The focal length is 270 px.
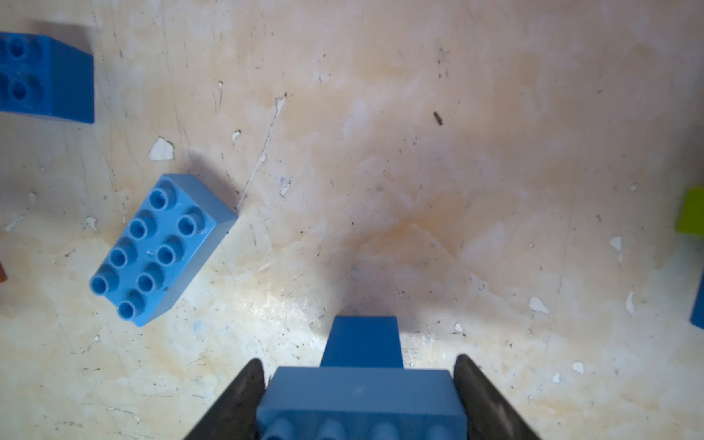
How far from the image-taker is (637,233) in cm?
12.1

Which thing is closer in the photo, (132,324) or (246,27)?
(246,27)

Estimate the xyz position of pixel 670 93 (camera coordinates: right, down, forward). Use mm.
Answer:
(137, -51, 114)

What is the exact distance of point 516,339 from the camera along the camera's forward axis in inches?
5.19

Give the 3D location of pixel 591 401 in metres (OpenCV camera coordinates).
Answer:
(0.118, 0.083, 0.131)

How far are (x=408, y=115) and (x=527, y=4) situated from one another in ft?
0.216

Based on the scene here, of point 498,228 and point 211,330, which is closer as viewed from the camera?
point 498,228

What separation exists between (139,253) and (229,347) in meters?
0.063

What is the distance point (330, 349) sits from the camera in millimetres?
111

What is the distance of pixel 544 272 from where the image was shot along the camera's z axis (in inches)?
5.00

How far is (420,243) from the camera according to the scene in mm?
131

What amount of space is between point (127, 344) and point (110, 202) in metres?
0.074

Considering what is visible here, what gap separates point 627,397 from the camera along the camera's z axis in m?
0.130

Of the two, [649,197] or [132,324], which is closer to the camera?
[649,197]

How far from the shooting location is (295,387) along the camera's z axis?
7.9cm

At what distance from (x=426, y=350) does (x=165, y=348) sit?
0.142m

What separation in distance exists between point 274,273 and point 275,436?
0.257ft

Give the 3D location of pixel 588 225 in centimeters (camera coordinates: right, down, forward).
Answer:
(11.0, 0.2, 12.3)

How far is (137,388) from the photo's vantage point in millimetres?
156

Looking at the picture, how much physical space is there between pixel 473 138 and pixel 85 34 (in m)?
0.196

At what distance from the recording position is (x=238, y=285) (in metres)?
0.143
